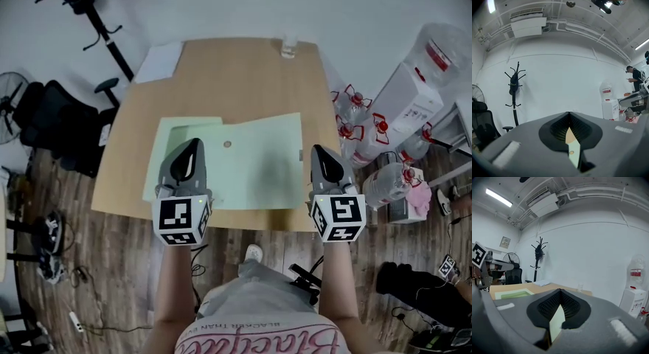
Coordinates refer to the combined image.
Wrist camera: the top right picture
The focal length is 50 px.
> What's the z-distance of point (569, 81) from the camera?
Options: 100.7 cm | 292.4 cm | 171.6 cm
100.7 cm
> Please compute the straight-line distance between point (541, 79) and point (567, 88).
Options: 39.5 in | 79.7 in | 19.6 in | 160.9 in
19.6 in
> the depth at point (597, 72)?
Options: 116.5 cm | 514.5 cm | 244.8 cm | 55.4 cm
116.5 cm
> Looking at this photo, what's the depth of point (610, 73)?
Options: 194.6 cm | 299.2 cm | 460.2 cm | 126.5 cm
126.5 cm
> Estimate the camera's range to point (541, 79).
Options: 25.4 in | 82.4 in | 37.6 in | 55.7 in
37.6 in
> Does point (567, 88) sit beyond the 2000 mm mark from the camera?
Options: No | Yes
No
